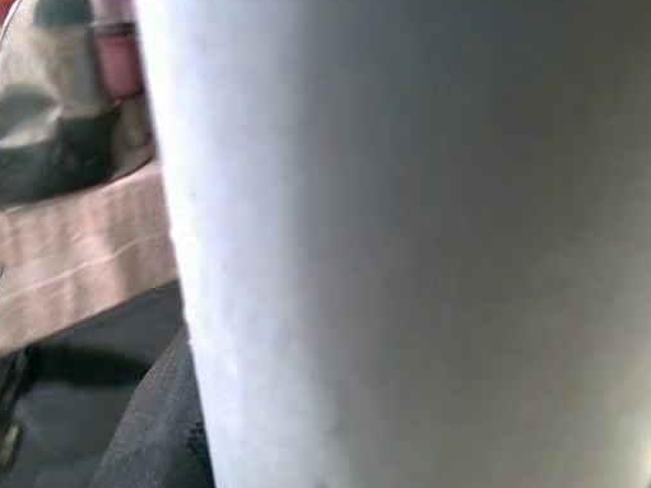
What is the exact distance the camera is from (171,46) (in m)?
0.047

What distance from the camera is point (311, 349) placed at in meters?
0.052

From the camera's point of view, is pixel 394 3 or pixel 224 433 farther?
pixel 224 433

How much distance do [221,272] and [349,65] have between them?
2.5cm

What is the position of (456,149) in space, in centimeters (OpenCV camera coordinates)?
(1.1, -0.8, 4.2)

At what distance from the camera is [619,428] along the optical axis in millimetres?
59

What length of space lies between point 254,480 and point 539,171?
0.158 feet

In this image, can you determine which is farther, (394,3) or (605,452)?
(605,452)

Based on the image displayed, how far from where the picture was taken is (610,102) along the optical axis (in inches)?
1.60

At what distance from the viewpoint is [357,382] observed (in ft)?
0.173

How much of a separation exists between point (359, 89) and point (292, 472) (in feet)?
0.143

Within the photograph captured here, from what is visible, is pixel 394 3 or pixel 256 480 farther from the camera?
pixel 256 480

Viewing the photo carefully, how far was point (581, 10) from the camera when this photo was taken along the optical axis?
3.8 cm

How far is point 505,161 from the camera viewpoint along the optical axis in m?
0.042

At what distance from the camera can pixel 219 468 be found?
0.066m

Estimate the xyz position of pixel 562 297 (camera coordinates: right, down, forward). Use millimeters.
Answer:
(22, 5, 48)

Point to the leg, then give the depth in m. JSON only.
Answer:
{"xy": [421, 214], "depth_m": 0.045}

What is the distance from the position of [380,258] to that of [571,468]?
35mm
